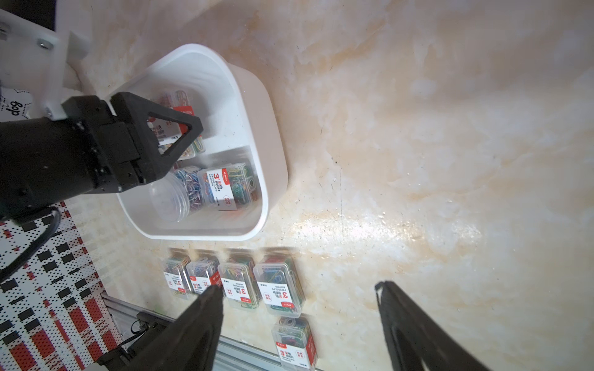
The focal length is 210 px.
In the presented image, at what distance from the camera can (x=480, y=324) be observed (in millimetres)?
195

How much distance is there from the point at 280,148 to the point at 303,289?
0.585ft

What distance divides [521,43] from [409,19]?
73 mm

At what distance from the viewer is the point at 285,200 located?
0.820ft

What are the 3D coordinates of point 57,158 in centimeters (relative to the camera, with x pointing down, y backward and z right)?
(-1.6, -14.6, -17.0)

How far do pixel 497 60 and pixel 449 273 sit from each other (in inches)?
6.56

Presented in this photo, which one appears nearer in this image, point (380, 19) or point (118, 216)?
point (380, 19)

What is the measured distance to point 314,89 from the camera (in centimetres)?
20.1

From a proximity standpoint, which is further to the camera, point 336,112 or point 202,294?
point 336,112

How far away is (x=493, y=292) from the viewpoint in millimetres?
183

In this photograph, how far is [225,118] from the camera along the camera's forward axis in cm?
25.0

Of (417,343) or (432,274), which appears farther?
(432,274)

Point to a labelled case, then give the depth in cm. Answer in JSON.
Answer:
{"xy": [228, 186], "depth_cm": 24.6}

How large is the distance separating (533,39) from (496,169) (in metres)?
0.082

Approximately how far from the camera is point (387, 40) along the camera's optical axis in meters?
0.167

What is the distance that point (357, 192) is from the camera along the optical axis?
21.0cm

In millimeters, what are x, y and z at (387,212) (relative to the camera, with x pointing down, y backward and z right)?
(26, -203, 87)

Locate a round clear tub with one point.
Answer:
[180,189]

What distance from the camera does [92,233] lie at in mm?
533
